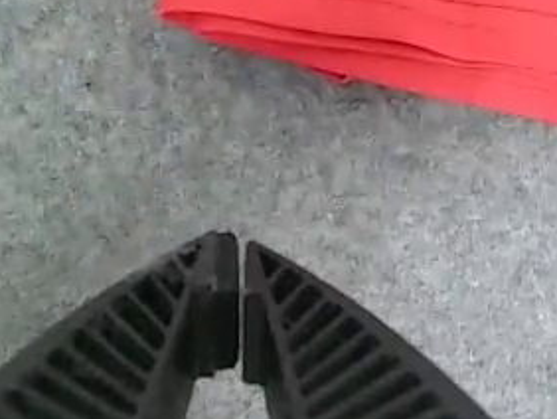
farther-by the spot at (257, 129) vs the spot at (370, 410) (m): 0.18
farther one between the spot at (336, 4) and the spot at (103, 340): spot at (336, 4)
the spot at (382, 214) depth from viewpoint (m): 0.29
the spot at (103, 340) to the spot at (471, 319) straight line (m): 0.22
lens-to-spot at (326, 165) distance (m): 0.28
